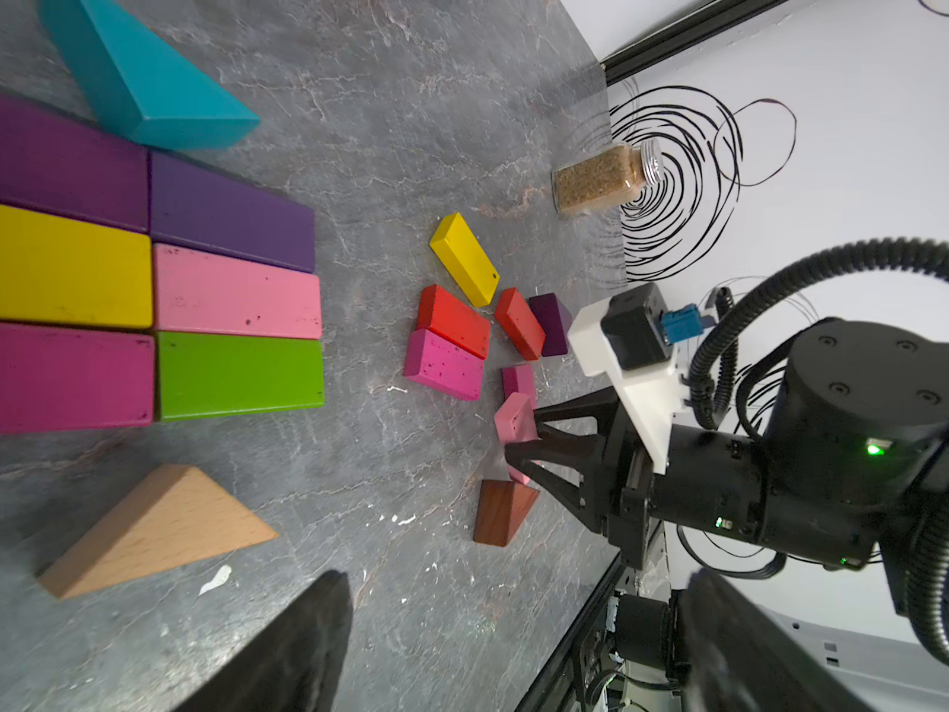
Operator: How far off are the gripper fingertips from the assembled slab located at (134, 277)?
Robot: 153 mm away.
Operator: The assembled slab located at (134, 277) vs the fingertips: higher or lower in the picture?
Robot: In the picture, the assembled slab located at (134, 277) appears higher than the fingertips.
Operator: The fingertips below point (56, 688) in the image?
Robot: No.
